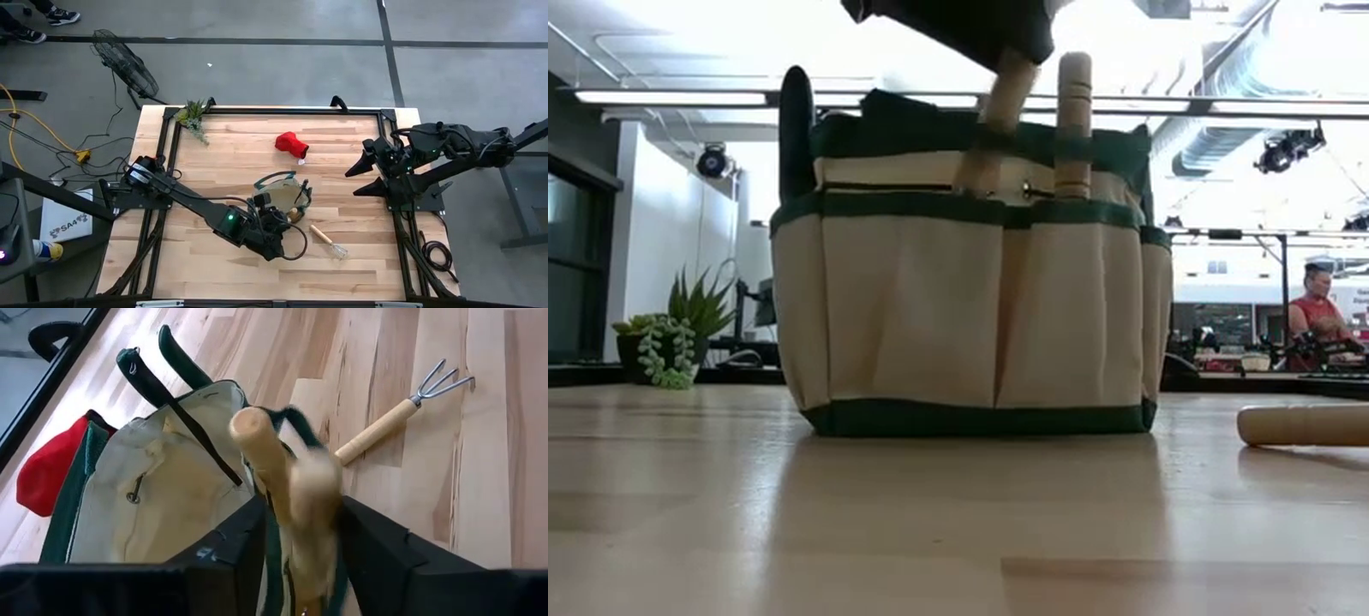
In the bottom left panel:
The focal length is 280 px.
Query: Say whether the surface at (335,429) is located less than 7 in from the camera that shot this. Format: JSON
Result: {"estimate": false}
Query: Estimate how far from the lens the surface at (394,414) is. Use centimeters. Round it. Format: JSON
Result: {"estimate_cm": 28}
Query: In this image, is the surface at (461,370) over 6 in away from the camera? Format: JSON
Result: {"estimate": true}
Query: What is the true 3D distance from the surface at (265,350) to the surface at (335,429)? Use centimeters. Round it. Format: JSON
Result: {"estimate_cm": 17}
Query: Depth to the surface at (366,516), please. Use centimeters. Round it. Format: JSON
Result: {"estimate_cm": 8}
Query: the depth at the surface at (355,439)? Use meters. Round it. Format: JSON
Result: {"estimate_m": 0.28}
